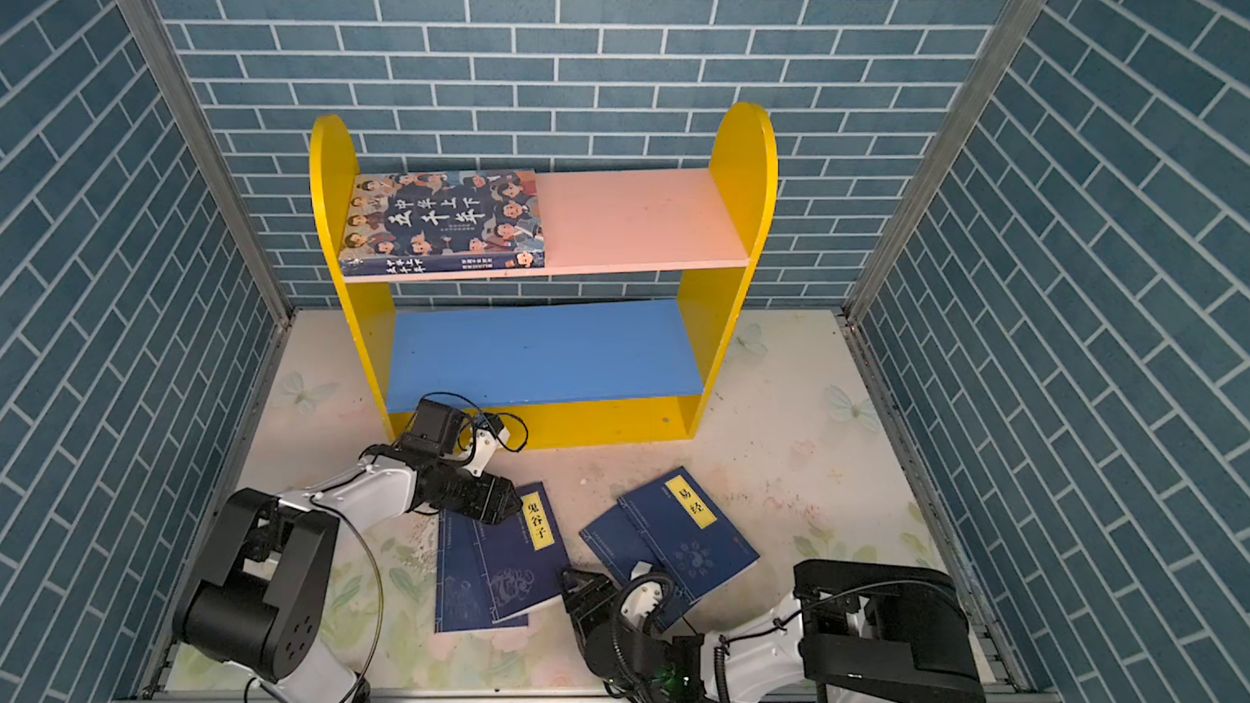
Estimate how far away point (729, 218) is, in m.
0.795
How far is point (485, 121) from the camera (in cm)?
97.1
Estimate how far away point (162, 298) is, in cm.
90.0
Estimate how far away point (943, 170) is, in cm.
100.9
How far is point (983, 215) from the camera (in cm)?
92.4
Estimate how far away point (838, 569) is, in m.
0.497
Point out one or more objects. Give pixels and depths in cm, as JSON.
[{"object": "colourful illustrated history book", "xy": [438, 219], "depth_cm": 73.6}, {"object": "yellow pink blue bookshelf", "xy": [614, 338], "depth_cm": 102.8}]
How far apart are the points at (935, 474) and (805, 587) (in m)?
0.694
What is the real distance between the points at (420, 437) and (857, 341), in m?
0.966
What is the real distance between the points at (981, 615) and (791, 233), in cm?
69.4
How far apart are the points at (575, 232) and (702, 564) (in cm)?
51.0
